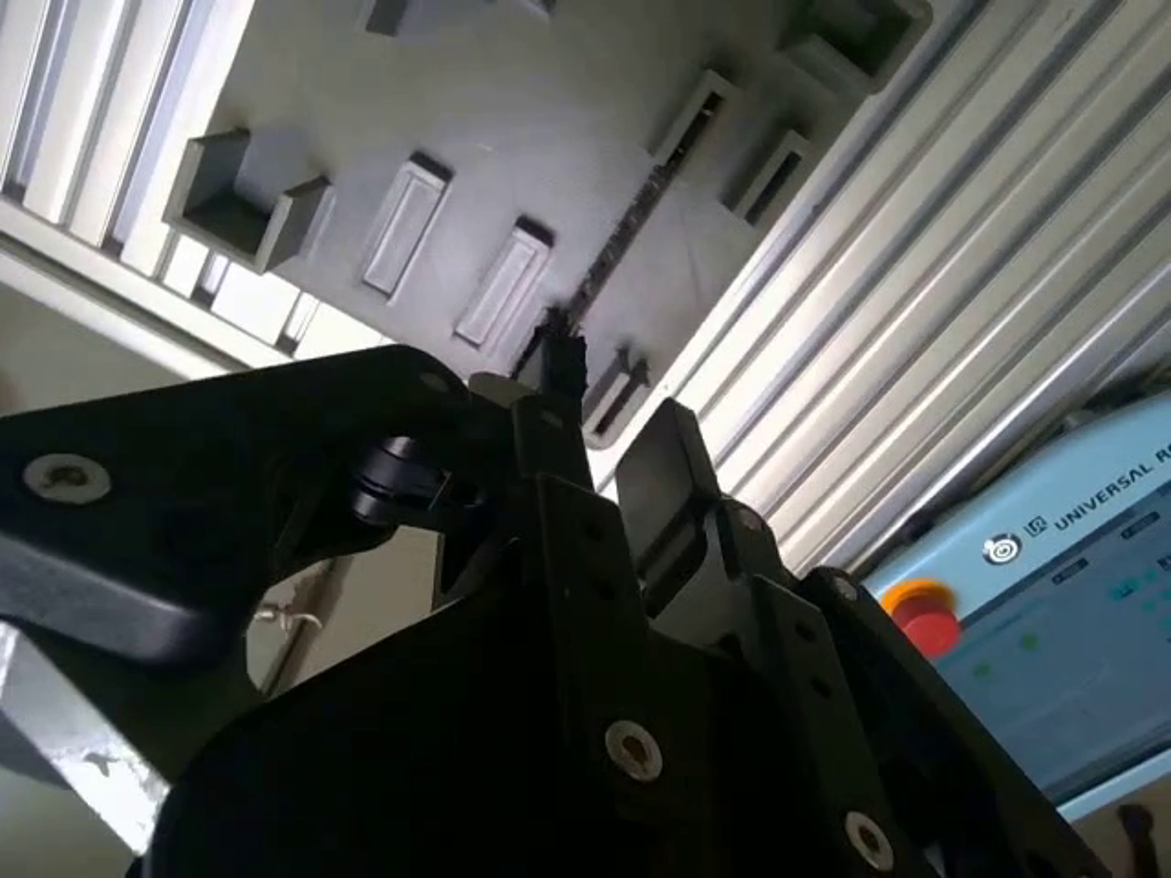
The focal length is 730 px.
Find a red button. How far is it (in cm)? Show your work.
Position in the image: (924, 617)
Edge pixels: (905, 596), (950, 647)
Span in pixels = √((950 − 905)² + (647 − 596)²) = 68 px
Real span ≈ 3.0 cm
Depth = focal length × real span ÷ span in pixels = 730 × 3.0 ÷ 68 = 32.2 cm
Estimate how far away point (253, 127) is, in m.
0.277
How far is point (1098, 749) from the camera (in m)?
0.399
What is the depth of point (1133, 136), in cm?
28.1
